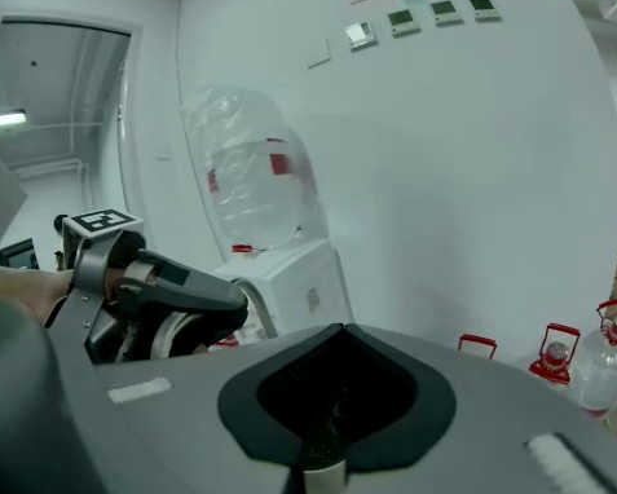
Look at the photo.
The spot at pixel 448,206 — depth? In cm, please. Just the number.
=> 42.9
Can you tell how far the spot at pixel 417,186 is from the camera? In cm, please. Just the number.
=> 45.8
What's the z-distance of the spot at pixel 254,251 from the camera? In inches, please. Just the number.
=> 21.6
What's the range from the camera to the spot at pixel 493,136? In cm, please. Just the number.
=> 30.6
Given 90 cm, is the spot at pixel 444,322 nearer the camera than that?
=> Yes.
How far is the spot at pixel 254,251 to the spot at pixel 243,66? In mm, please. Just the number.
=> 735
